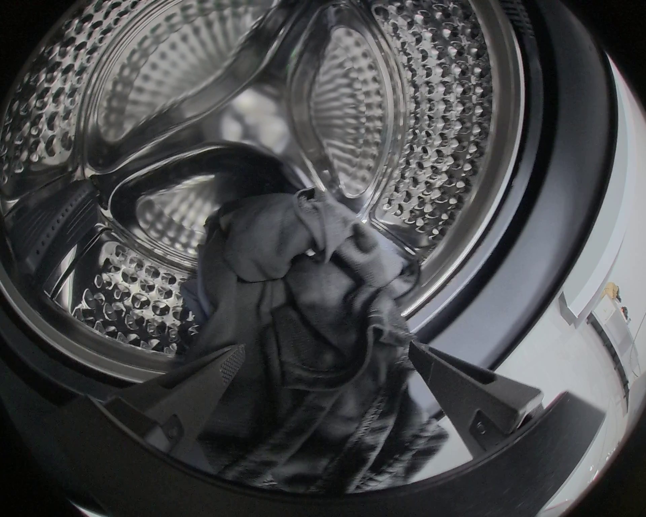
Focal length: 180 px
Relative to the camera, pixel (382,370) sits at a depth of 9.7 cm.
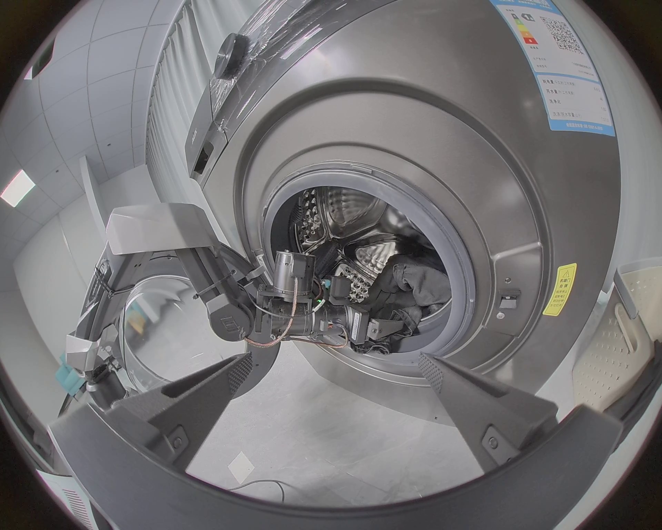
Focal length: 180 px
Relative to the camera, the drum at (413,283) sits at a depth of 30.5 cm.
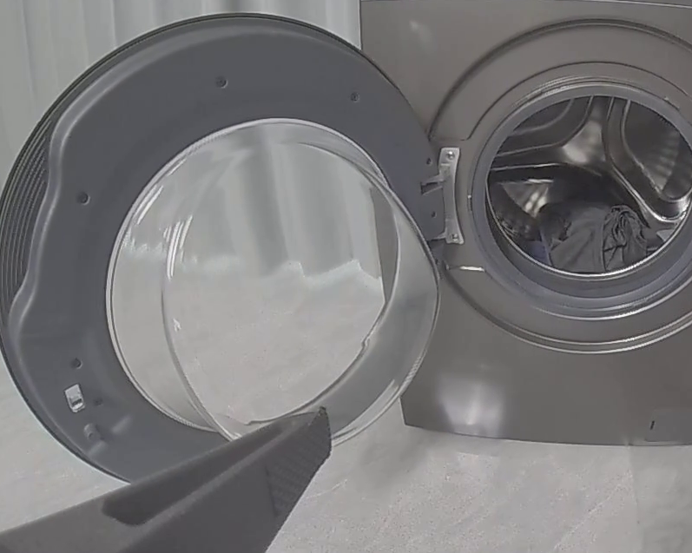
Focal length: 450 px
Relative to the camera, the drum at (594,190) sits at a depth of 74.2 cm.
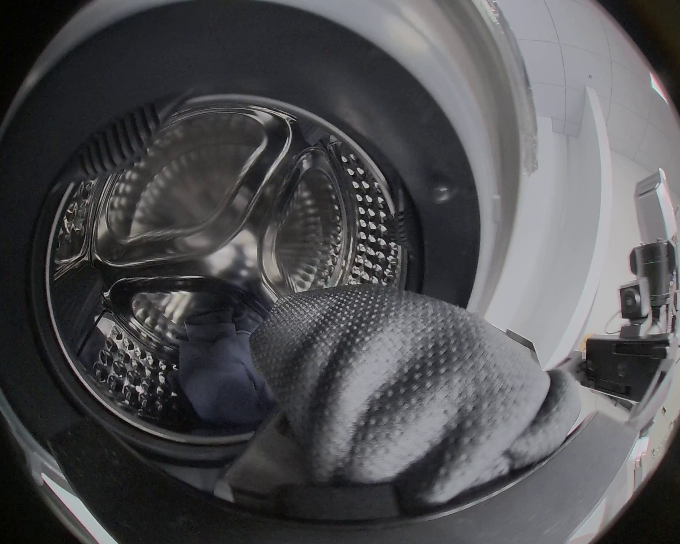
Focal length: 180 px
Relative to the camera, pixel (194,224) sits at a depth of 23.2 cm.
